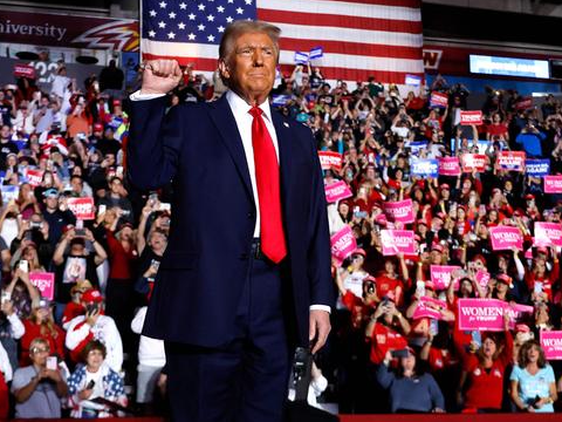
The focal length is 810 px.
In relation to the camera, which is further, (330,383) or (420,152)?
(420,152)

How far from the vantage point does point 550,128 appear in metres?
12.2

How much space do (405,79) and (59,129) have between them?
7.48 meters

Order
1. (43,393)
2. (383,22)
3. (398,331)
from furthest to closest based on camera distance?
(383,22) > (398,331) > (43,393)

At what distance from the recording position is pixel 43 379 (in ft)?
17.5

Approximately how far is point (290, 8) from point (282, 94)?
466cm

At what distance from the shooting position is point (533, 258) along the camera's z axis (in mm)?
8015

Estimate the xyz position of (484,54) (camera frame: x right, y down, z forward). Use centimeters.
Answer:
(439, -338, 1745)

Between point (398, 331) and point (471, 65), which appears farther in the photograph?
point (471, 65)

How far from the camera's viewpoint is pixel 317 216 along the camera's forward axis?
2.01 metres

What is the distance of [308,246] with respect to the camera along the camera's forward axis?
6.44 ft

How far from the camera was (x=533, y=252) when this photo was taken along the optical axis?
320 inches

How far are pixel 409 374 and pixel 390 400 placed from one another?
23cm

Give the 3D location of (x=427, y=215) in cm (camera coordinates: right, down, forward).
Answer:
(158, 4, 868)

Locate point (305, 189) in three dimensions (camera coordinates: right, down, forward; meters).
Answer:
(0.06, -0.05, 1.94)

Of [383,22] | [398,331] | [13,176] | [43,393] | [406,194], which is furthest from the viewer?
[383,22]

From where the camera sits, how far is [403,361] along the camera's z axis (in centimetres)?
588

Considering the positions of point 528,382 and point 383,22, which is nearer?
point 528,382

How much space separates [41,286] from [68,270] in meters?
0.36

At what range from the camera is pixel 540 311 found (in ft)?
22.5

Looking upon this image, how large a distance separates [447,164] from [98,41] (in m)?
7.10

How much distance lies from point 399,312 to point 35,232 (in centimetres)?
317

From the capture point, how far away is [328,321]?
194 cm
